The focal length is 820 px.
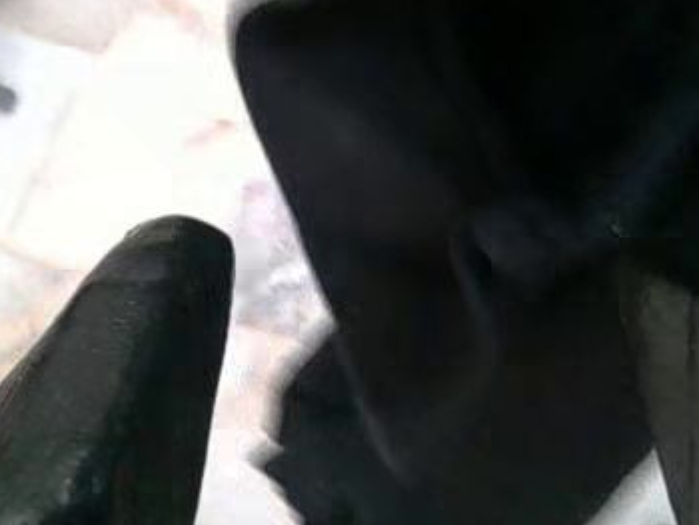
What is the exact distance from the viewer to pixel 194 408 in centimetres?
8.1

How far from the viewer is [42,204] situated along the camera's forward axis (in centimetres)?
88.4

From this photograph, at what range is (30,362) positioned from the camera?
0.218ft

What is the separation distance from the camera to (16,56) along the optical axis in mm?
968

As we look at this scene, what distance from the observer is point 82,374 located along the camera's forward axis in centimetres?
6.4

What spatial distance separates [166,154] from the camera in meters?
0.92

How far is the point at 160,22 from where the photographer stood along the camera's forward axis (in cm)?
101.0

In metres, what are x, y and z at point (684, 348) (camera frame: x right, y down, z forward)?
(0.033, 0.008, 0.079)

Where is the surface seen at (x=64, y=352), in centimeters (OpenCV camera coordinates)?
(-2.3, 0.7, 6.6)

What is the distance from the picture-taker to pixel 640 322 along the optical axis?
0.09 metres

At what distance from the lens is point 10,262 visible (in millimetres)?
851

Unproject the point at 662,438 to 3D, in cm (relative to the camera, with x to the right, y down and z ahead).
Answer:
(3.4, 1.9, 8.7)
